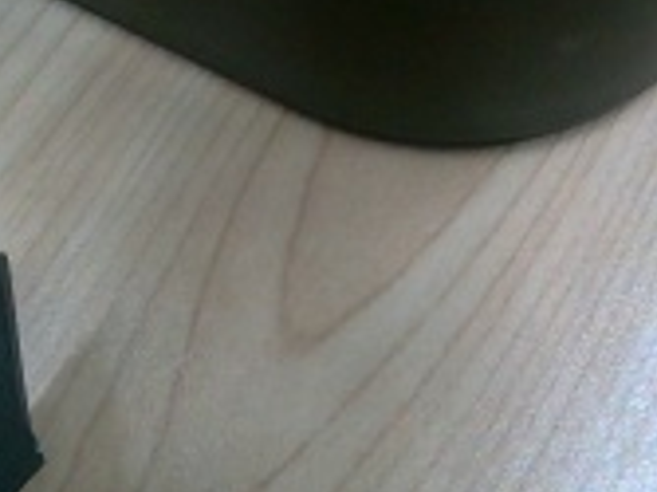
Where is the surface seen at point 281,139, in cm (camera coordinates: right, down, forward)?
(-0.6, -1.4, 11.2)

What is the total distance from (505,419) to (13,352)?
2.06 inches

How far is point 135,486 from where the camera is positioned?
93mm

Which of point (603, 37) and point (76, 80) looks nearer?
point (603, 37)

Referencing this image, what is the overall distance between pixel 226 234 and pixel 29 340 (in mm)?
26

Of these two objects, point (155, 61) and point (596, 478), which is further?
point (155, 61)

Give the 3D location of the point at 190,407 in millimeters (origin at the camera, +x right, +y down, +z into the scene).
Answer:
(-15, 18, 96)

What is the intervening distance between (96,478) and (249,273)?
0.095 feet

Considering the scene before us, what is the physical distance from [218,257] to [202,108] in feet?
0.073

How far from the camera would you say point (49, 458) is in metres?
0.094

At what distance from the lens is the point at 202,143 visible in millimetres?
112

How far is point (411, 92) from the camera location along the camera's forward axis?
0.100m

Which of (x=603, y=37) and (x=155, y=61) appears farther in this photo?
(x=155, y=61)

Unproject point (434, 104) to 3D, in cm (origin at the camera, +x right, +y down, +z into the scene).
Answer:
(1.3, -1.7, 10.2)

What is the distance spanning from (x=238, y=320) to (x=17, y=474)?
2.9 cm

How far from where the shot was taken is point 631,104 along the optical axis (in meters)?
0.113

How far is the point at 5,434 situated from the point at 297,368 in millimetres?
32

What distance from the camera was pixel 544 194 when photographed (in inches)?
4.22

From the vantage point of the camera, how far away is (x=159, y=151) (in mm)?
111

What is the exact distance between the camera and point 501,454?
9.3 centimetres

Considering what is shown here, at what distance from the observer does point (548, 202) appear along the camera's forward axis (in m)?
0.107
